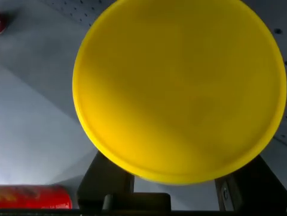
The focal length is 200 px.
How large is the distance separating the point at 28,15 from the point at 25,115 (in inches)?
9.03

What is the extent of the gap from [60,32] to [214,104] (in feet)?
1.361

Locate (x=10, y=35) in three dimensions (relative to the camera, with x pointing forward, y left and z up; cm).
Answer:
(40.1, 26.3, 14.3)

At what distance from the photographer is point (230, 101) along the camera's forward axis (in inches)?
2.59

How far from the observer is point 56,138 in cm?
31.6

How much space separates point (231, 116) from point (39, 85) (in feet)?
1.189

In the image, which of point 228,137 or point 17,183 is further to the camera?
point 17,183

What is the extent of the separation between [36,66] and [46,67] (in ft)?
0.062

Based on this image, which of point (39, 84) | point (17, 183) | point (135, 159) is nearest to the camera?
point (135, 159)

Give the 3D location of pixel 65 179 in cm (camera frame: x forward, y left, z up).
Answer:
(29.0, 11.2, -10.4)

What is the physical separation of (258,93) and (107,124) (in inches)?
2.07

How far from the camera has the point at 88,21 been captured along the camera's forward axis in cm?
38.4

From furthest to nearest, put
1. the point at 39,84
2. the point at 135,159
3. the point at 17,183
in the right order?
the point at 39,84
the point at 17,183
the point at 135,159

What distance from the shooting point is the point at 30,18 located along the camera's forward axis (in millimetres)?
419

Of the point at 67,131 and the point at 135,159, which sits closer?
the point at 135,159

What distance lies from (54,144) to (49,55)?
0.175 metres

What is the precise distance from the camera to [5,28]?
0.407 meters

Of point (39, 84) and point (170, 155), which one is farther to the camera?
point (39, 84)

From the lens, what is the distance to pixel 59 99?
34.3cm

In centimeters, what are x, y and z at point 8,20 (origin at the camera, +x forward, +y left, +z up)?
(41.7, 27.6, 17.9)

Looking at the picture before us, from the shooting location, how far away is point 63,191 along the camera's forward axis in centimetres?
26.8

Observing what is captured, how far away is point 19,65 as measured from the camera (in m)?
0.374

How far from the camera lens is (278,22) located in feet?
0.571
